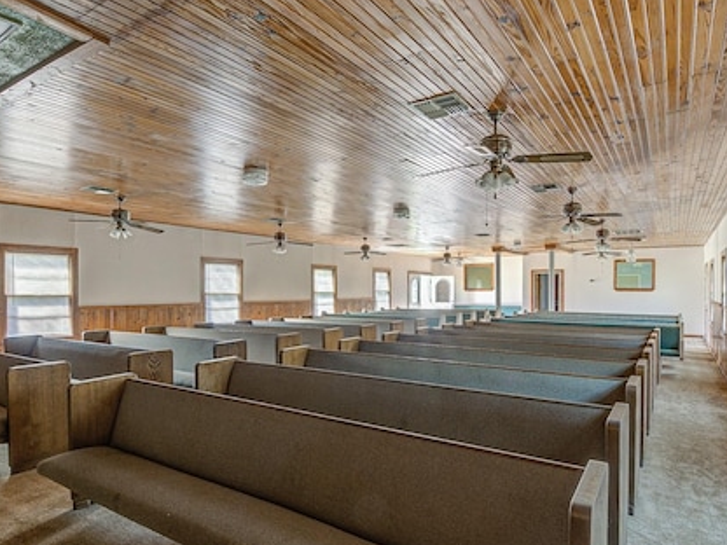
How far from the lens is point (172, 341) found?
17.7 ft

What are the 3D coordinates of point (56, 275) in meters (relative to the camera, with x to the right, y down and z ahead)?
(-4.32, 0.05, 7.15)

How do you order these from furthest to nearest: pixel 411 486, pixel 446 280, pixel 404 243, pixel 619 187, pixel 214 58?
pixel 446 280 → pixel 404 243 → pixel 619 187 → pixel 214 58 → pixel 411 486

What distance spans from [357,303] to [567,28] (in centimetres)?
1081

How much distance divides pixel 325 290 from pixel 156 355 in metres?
7.84

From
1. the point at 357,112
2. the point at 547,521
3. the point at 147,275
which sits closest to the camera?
the point at 547,521

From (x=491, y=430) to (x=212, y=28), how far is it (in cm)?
225

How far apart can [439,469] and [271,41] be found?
2084 mm

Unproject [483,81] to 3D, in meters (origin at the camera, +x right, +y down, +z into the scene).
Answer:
(0.68, -1.08, 2.89)

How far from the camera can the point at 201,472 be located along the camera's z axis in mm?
2259

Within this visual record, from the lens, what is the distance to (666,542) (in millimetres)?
2451

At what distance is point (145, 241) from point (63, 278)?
4.57 ft

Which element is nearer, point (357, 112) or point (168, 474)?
point (168, 474)

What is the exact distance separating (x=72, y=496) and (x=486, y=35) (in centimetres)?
331

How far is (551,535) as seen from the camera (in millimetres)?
1344

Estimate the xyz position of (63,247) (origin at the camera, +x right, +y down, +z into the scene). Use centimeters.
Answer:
(-422, -34, 718)

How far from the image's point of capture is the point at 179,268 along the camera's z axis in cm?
874

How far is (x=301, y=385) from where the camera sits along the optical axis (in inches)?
117

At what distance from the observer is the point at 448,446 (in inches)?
65.1

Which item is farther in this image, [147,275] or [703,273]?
[703,273]

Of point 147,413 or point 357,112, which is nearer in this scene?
point 147,413

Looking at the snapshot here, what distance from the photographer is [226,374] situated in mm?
3313

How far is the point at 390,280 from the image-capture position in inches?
573
